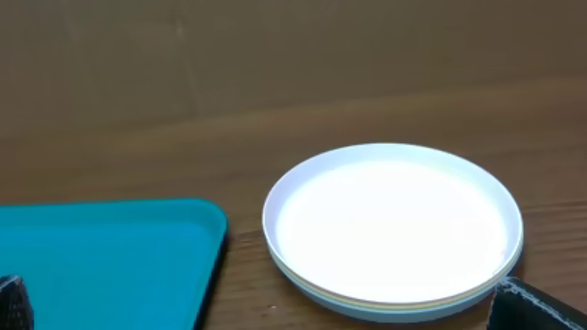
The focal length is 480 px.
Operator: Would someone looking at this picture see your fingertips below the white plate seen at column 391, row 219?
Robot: yes
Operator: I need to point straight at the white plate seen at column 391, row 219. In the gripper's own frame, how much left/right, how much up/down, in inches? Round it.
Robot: right 4in; down 6in
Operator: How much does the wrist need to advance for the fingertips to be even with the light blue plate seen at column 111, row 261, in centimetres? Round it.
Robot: 25cm
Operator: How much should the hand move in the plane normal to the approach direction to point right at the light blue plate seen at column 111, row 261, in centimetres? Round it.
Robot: left 13cm; down 20cm
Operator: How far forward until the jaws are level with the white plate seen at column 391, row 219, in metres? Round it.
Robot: 0.25m
